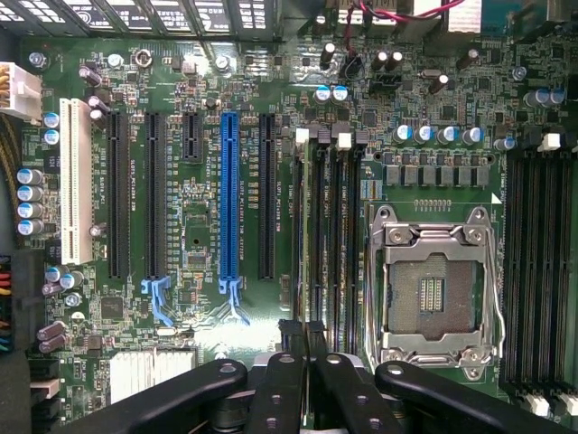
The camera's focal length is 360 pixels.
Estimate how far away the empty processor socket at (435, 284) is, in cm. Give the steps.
Real span ≈ 8.4 cm
Endpoints: (433, 364), (437, 220)
Span in pixels = sqrt((437 - 433)^2 + (364 - 220)^2) = 144 px
Depth = focal length * real span / span in pixels = 360 * 8.4 / 144 = 21.0 cm
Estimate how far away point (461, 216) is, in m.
0.207
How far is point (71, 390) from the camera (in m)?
0.201
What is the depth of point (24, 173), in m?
0.188
